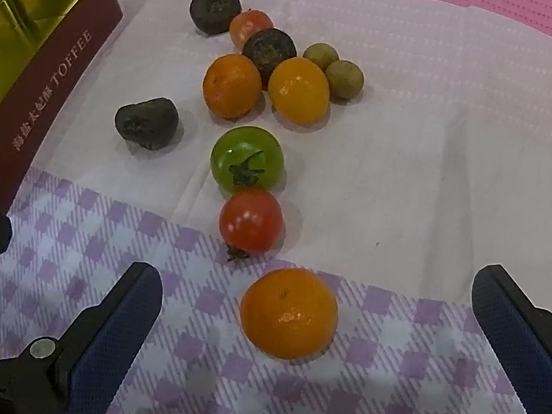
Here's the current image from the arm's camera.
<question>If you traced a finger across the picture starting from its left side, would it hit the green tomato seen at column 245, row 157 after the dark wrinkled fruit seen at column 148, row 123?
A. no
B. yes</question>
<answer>B.</answer>
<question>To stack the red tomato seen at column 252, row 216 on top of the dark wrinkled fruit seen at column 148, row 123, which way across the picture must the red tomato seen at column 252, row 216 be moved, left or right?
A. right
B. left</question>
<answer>B.</answer>
